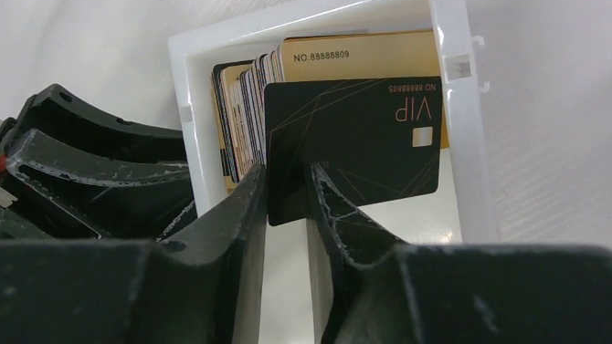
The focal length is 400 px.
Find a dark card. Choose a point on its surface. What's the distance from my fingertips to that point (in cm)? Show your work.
Where the fingertips would meet: at (285, 171), depth ≈ 15.0 cm
Dark card: at (354, 125), depth ≈ 14.6 cm
Forward = object depth - fingertip depth = 14.6 - 15.0 = -0.4 cm
Right of the fingertips ≈ 2.6 cm
Down from the fingertips ≈ -1.7 cm
Total distance = √(forward² + right² + down²) = √((-0.4)² + 2.6² + (-1.7)²) = 3.1 cm
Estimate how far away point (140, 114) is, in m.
0.295
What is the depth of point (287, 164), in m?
0.142
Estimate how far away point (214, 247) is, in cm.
7.3
